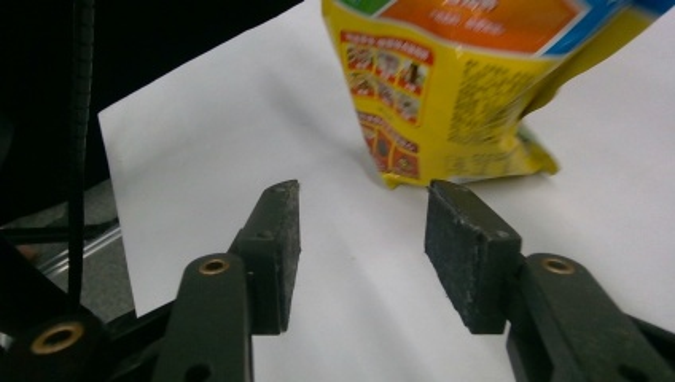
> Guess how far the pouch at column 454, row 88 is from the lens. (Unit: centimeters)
14.1 centimeters
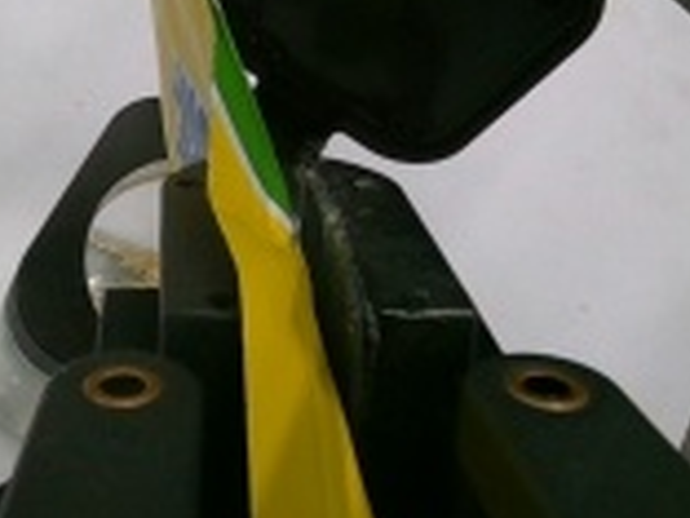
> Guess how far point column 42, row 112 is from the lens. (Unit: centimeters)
29.9 centimeters
